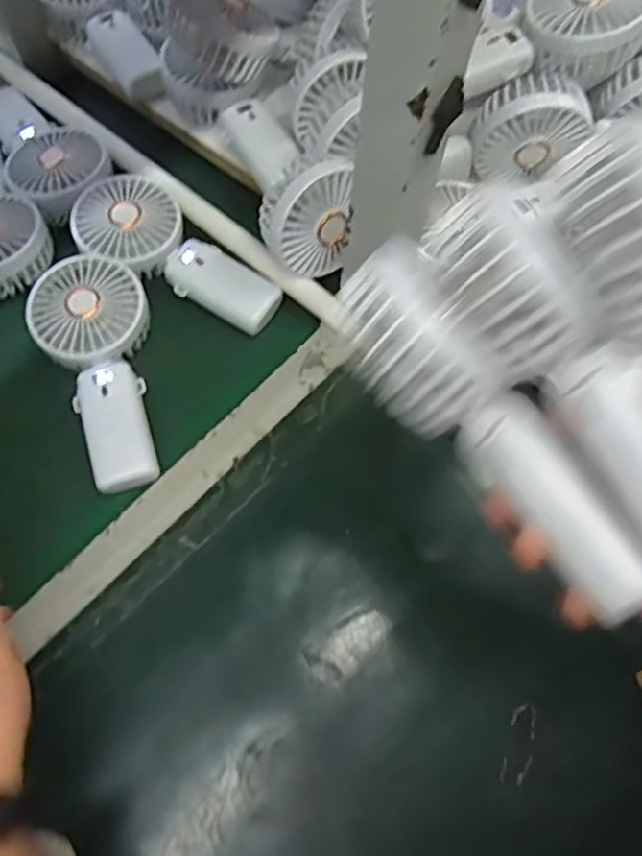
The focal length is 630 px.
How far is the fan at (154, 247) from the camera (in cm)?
51.3
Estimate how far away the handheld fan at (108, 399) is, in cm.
47.3
